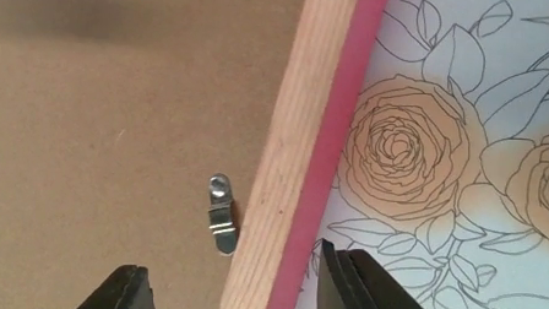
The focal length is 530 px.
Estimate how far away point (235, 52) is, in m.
0.16
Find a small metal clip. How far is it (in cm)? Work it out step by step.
Pixel: (219, 215)
Opposite edges: (215, 174), (227, 254)
Apparent size = √((227 − 215)² + (254 − 174)²) = 81 px
Real size ≈ 2.4 cm
Distance from the camera = focal length × real size / apparent size = 530 × 2.4 / 81 = 15.7 cm
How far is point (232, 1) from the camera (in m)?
0.17
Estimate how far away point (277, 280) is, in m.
0.14
